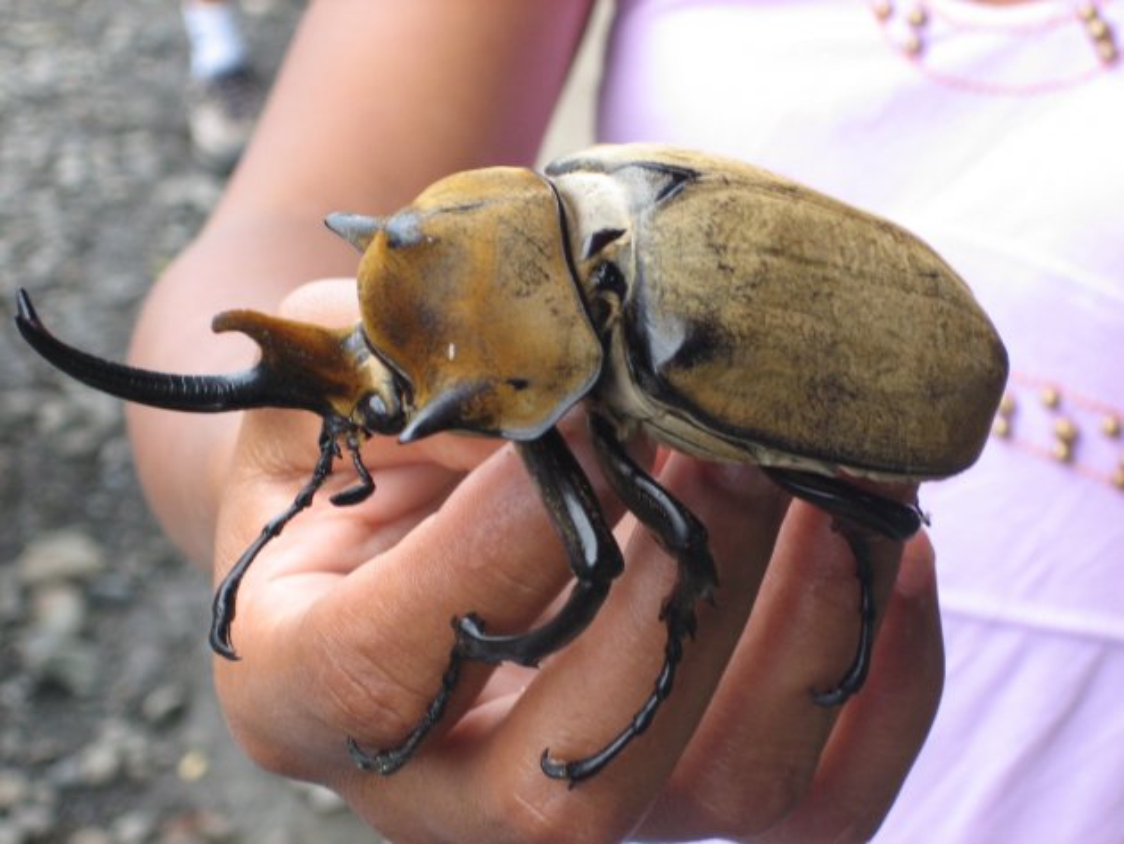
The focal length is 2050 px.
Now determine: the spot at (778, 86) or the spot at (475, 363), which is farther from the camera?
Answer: the spot at (778, 86)
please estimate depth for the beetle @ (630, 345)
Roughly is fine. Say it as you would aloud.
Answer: two hundred thirty-two millimetres
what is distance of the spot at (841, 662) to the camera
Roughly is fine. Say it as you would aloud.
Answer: two hundred thirty-seven millimetres
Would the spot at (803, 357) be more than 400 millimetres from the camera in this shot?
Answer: no
